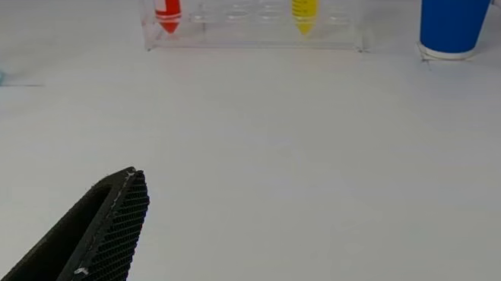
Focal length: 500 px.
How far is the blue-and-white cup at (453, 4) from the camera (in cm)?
47.7
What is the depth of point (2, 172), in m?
0.363
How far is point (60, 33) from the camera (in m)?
0.579
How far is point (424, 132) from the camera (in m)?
0.407
